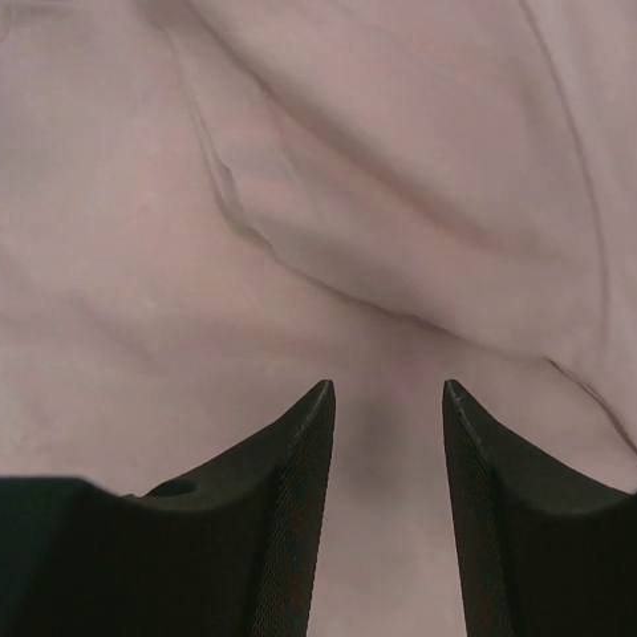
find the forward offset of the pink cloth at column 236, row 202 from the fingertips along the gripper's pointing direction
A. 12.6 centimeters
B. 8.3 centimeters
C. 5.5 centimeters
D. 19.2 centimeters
B
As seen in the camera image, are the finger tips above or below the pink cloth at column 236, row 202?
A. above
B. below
B
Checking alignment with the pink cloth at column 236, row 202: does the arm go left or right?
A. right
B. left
B
